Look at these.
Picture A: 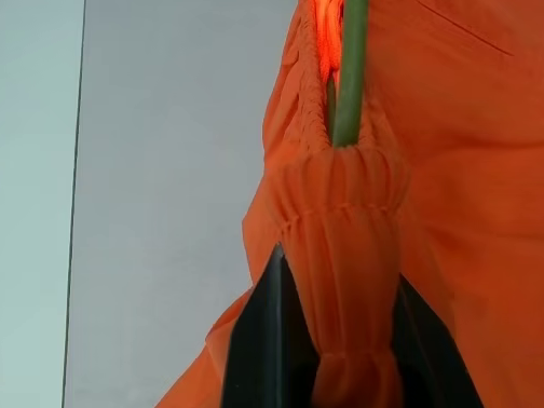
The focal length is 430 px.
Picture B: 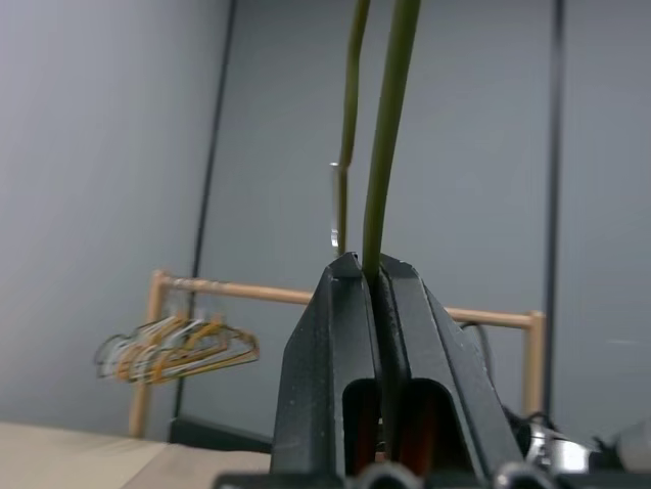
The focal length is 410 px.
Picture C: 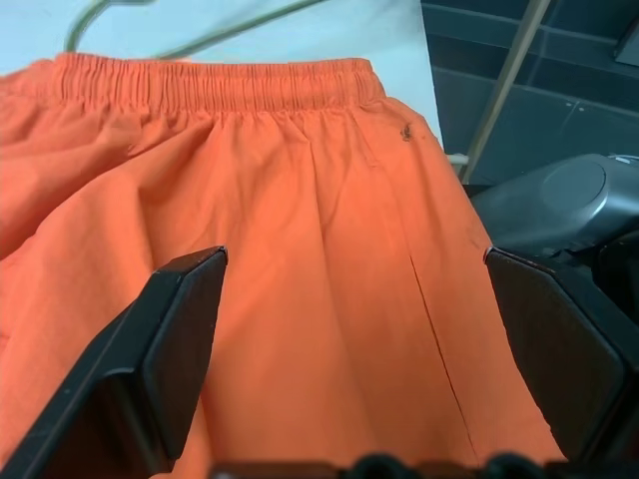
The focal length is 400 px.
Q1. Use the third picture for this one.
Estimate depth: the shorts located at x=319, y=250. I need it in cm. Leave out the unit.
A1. 16.7

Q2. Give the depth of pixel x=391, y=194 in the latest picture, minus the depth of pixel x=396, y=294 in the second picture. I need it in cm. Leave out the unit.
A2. 11.2

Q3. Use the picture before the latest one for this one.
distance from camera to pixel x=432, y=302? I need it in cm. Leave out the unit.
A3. 7.5

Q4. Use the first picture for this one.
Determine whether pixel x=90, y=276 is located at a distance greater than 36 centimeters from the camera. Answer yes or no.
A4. No.

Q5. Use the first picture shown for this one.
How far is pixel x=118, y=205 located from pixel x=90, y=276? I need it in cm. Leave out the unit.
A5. 5.2

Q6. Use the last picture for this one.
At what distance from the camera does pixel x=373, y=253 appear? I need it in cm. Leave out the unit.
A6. 17.2

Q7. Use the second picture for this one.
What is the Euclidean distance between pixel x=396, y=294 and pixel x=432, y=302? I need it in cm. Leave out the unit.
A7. 0.7

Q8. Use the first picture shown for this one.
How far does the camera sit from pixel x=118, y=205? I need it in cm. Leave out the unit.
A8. 30.1

